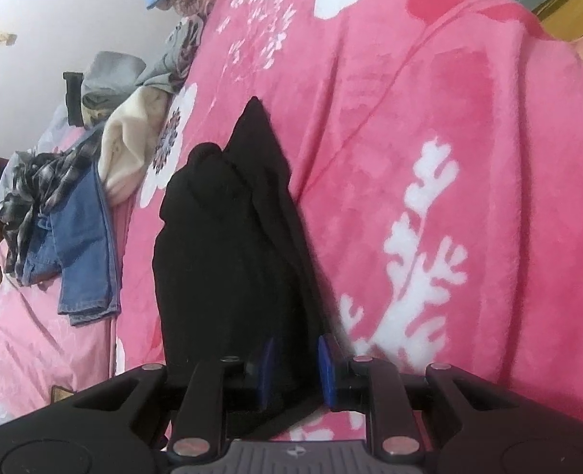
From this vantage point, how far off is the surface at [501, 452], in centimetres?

4.7 cm

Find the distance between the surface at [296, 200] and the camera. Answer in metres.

0.242 m

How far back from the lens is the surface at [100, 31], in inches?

55.4 in

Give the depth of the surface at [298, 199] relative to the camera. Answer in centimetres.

24.2 cm

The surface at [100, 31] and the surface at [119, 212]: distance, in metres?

1.358 m

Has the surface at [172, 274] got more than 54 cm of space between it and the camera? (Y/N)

N

